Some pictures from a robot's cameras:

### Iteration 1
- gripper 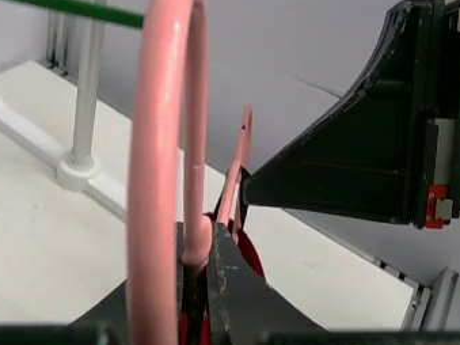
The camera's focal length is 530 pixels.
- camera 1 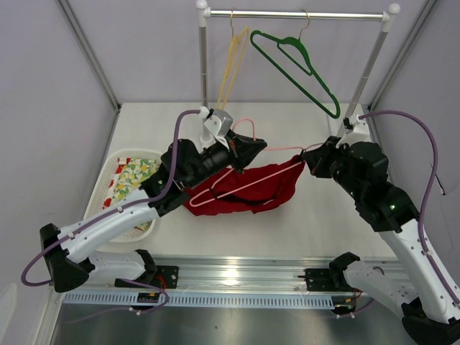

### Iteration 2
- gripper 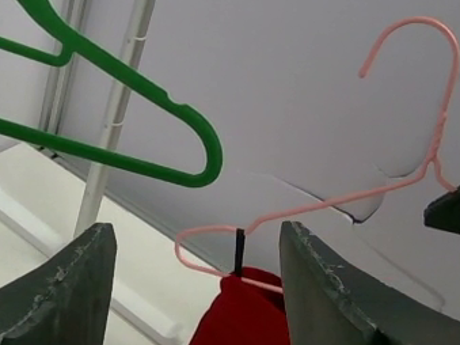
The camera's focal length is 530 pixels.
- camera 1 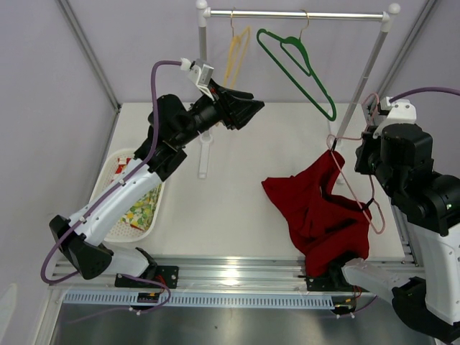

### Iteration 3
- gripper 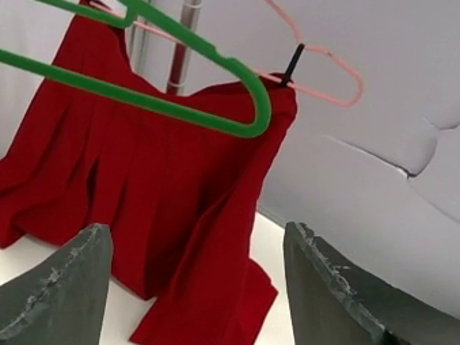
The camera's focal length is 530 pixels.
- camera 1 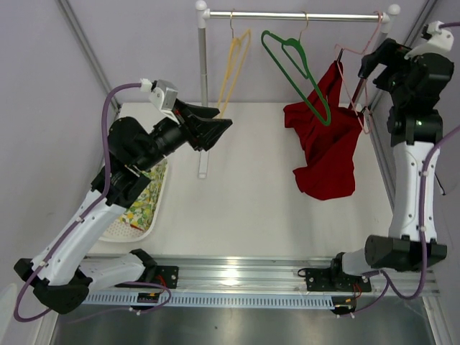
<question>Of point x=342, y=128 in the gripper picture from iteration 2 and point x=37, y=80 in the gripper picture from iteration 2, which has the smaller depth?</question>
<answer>point x=342, y=128 in the gripper picture from iteration 2</answer>
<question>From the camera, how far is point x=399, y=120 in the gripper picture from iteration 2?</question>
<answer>0.711 m</answer>
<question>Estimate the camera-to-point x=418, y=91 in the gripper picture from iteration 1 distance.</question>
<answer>0.227 m</answer>
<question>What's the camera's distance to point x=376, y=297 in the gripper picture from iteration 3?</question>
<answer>0.094 m</answer>
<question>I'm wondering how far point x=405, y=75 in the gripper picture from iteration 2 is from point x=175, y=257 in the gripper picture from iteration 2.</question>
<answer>0.420 m</answer>
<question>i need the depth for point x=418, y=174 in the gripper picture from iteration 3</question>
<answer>0.825 m</answer>
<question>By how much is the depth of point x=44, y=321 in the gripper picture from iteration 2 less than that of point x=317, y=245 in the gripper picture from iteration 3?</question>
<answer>0.041 m</answer>
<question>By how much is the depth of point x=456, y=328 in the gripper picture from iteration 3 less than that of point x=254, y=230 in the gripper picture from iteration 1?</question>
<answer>0.651 m</answer>
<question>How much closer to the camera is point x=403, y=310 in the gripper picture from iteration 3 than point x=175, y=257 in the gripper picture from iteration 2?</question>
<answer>0.731 m</answer>
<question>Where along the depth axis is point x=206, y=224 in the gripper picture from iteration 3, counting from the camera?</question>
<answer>0.599 m</answer>
